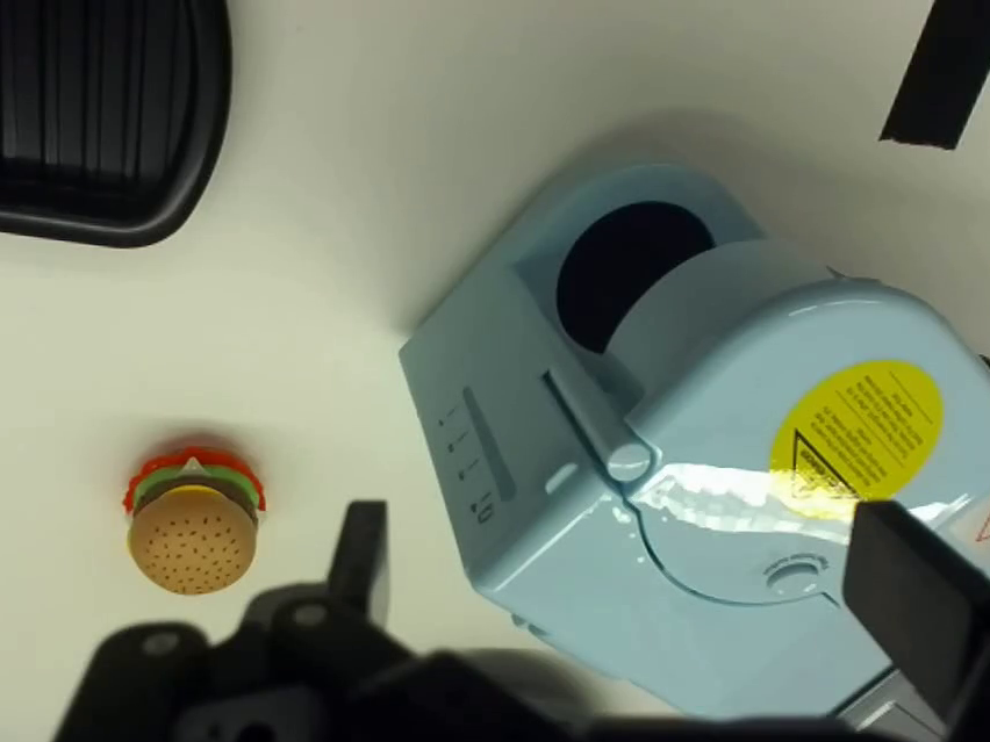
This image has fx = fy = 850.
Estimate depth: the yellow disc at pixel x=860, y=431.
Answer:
Depth: 29.8 centimeters.
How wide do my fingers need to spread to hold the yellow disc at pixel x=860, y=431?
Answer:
Maybe 6.4 centimeters.
